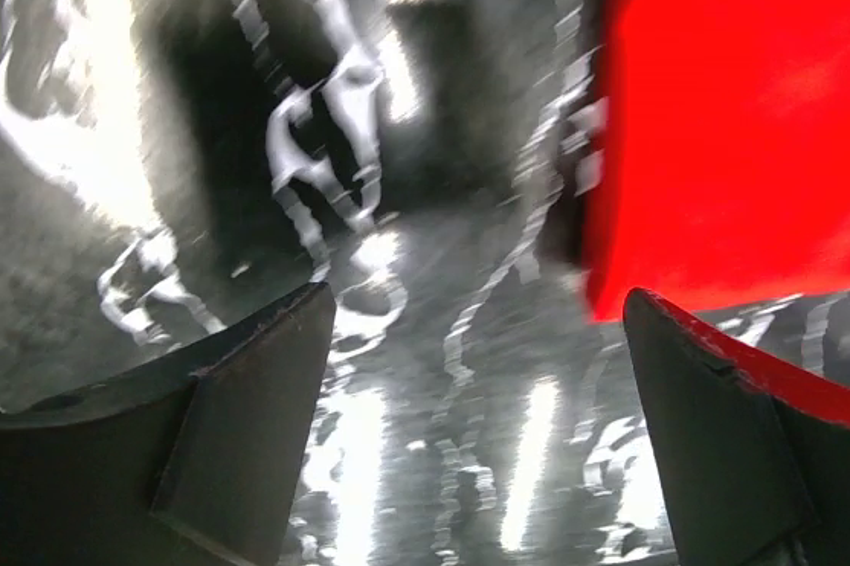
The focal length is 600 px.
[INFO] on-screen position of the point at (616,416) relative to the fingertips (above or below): below
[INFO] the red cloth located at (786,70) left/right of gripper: right
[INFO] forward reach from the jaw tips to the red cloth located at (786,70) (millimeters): 54
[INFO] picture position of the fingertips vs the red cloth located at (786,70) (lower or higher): lower
